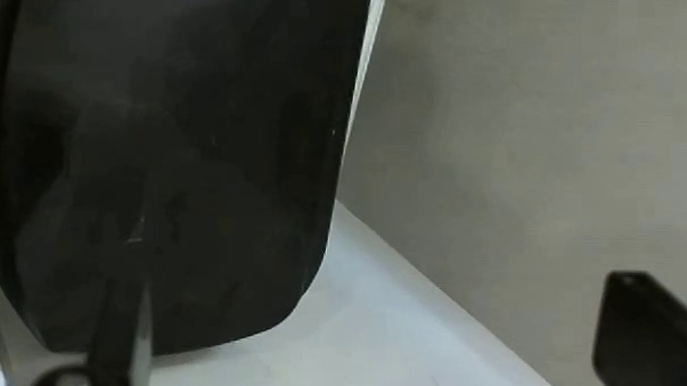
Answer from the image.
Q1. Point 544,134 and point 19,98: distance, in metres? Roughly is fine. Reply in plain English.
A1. Straight-line distance, point 544,134 to point 19,98: 0.62 m.

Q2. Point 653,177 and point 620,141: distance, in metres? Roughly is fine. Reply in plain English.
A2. Straight-line distance, point 653,177 to point 620,141: 0.05 m.

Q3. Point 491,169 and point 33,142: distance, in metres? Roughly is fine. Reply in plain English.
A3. Straight-line distance, point 491,169 to point 33,142: 0.63 m.

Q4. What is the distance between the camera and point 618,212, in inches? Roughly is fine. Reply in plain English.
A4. The distance between the lens and point 618,212 is 36 in.

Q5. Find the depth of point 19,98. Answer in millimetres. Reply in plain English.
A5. The depth of point 19,98 is 560 mm.

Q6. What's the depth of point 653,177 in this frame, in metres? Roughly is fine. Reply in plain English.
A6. Point 653,177 has a depth from the camera of 0.88 m.

